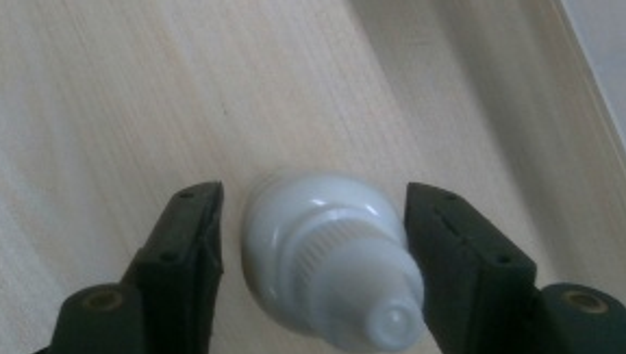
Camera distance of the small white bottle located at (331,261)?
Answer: about 8.2 cm
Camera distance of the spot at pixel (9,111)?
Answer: about 11.5 cm
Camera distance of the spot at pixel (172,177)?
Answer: about 12.5 cm
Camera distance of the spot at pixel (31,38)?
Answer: about 11.5 cm
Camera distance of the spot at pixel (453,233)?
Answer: about 8.4 cm
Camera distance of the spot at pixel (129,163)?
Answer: about 12.2 cm
